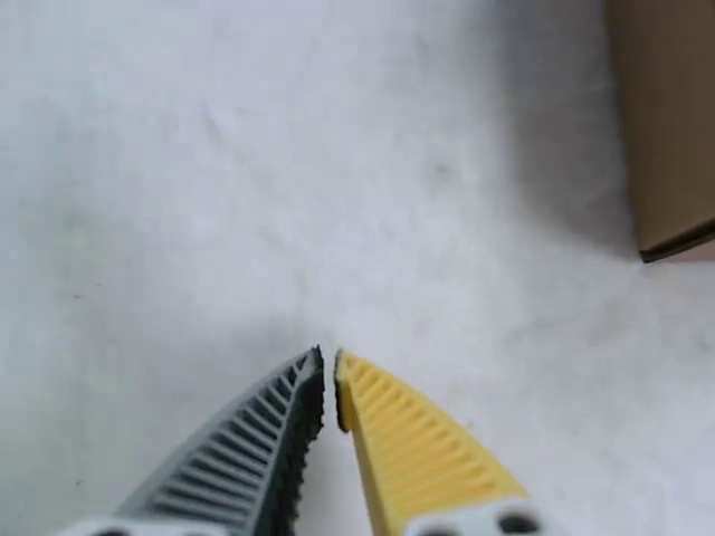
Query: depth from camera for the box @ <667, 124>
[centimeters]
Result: 15.2 centimetres
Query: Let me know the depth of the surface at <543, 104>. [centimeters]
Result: 18.3 centimetres
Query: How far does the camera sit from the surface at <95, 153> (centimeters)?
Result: 19.5 centimetres
